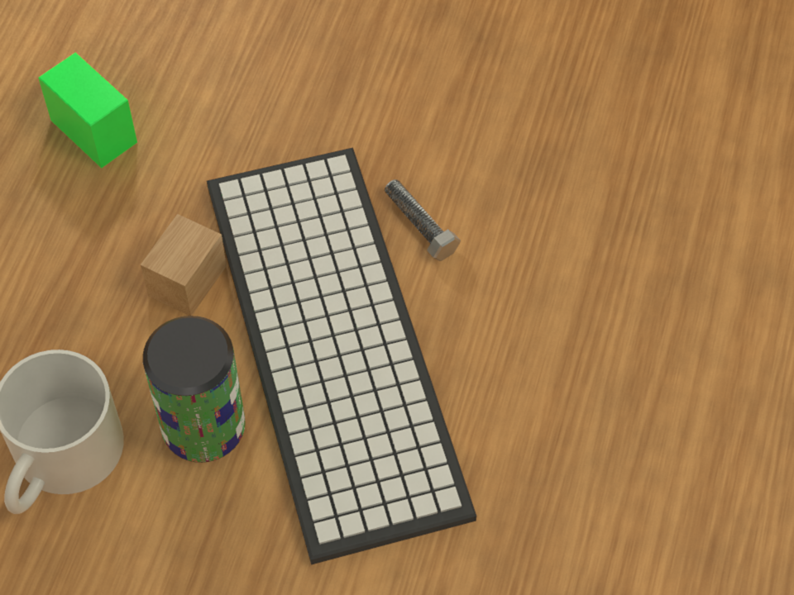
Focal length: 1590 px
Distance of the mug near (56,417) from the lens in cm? 126 centimetres
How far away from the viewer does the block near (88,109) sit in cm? 134 centimetres
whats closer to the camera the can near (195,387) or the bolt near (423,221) the can
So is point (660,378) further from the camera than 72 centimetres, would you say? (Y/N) Y
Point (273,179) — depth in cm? 136 centimetres
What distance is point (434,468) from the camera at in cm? 122 centimetres
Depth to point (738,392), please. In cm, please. 128 centimetres
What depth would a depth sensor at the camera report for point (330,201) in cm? 135 centimetres
